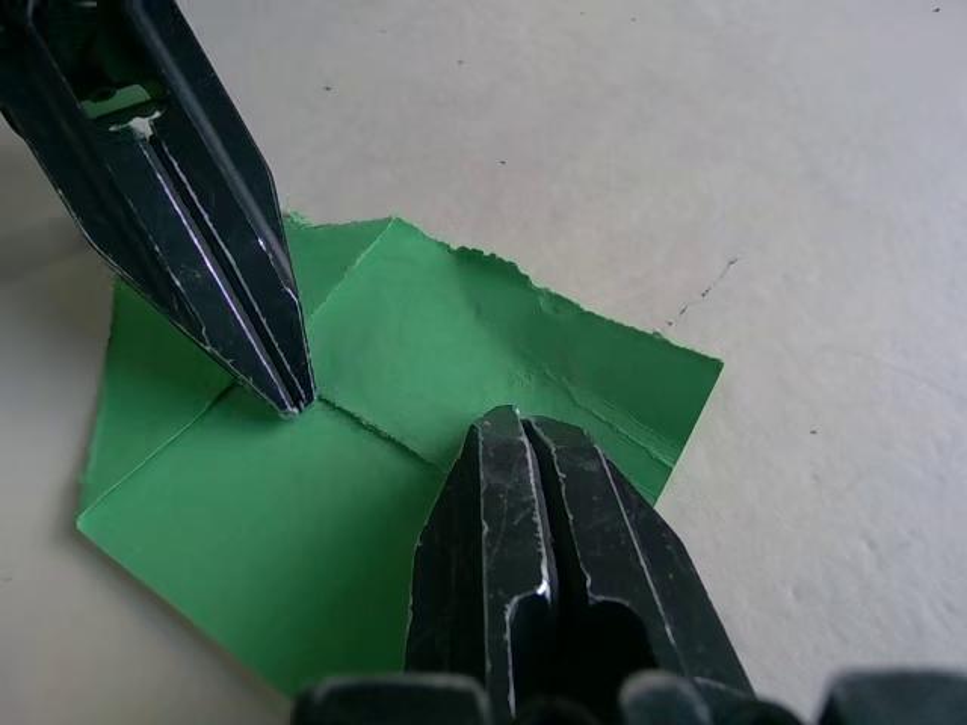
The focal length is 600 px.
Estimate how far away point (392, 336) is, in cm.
11.7
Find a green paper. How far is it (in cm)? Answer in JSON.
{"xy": [274, 527], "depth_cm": 9.8}
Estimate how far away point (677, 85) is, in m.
0.16
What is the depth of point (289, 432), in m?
0.11
